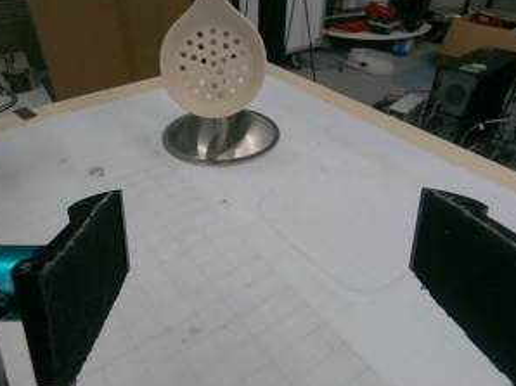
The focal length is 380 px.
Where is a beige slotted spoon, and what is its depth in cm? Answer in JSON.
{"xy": [213, 51], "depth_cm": 41.3}
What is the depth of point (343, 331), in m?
0.258
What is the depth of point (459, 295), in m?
0.081
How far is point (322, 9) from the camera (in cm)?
248.5
